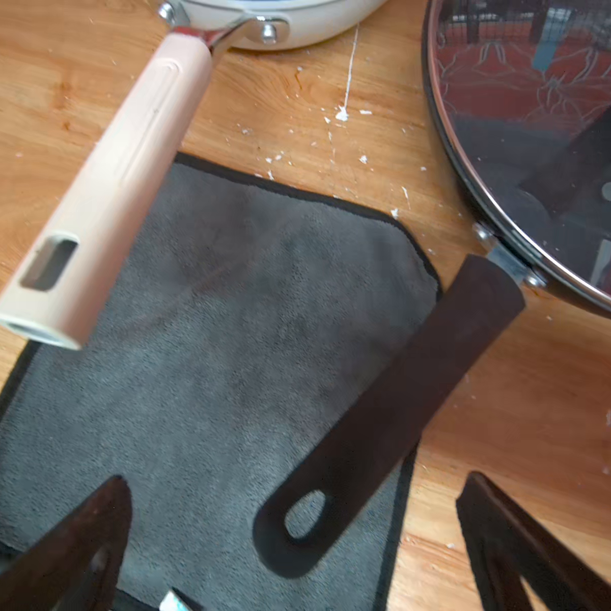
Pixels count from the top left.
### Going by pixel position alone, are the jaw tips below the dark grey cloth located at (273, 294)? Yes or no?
Yes

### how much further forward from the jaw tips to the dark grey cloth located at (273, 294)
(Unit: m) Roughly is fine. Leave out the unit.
0.17

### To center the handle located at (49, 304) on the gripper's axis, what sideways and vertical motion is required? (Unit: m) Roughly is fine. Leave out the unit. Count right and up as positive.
-0.10, 0.03

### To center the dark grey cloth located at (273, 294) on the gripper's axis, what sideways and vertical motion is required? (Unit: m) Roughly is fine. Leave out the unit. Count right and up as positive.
-0.02, -0.03

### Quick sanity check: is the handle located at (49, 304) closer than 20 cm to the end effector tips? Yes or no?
Yes

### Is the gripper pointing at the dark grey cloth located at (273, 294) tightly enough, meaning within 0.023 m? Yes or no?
No

